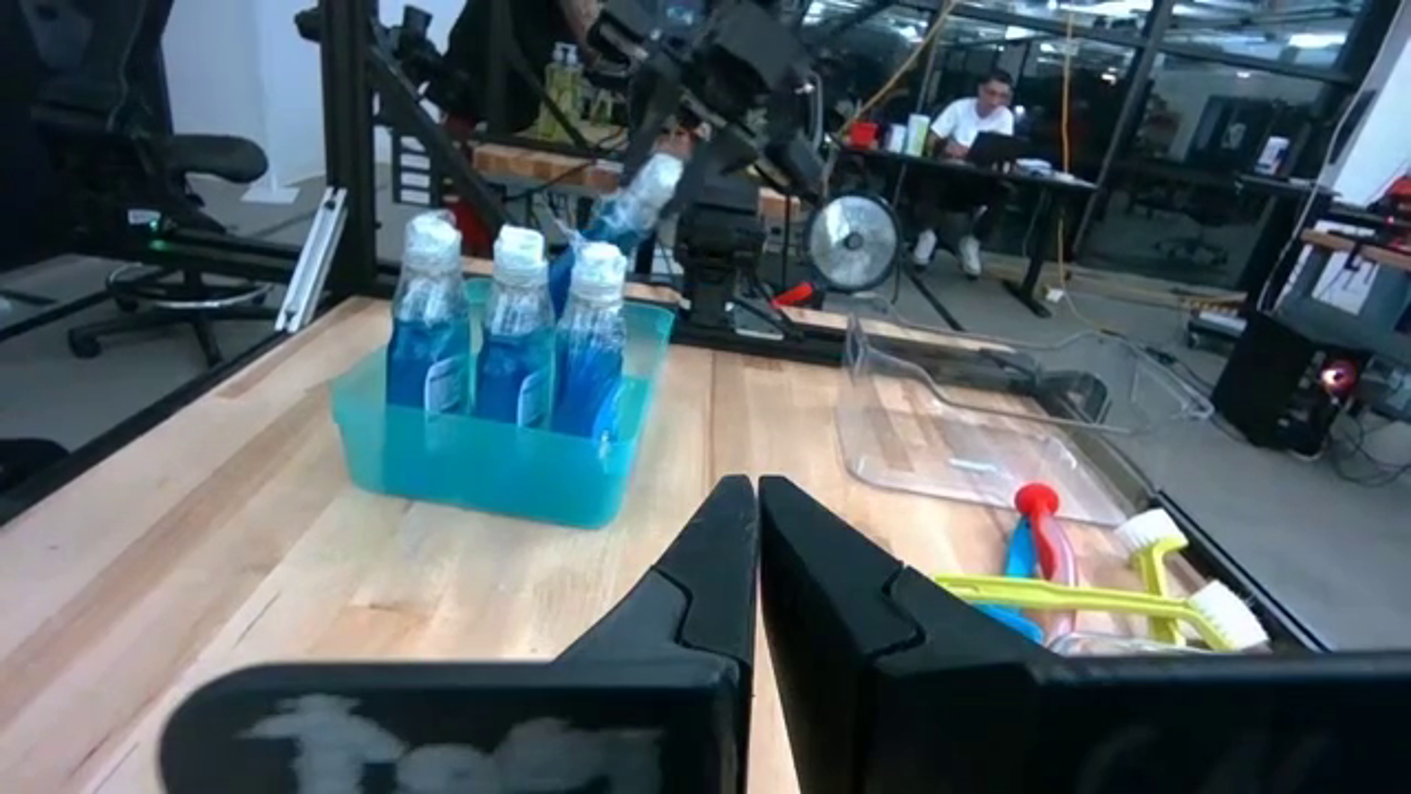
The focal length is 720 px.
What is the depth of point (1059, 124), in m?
4.037
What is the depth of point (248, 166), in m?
2.093
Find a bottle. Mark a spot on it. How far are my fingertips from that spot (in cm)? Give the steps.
Where the fingertips would meet: at (772, 519), depth ~ 10.9 cm
Bottle: at (516, 351), depth ~ 40.8 cm
Ahead = object depth - fingertip depth = 40.8 - 10.9 = 29.9 cm
Right of the fingertips ~ -11.6 cm
Down from the fingertips ~ -4.4 cm
Distance = sqrt(ahead**2 + right**2 + down**2) = sqrt(29.9**2 + (-11.6)**2 + (-4.4)**2) = 32.4 cm
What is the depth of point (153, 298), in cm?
245.7
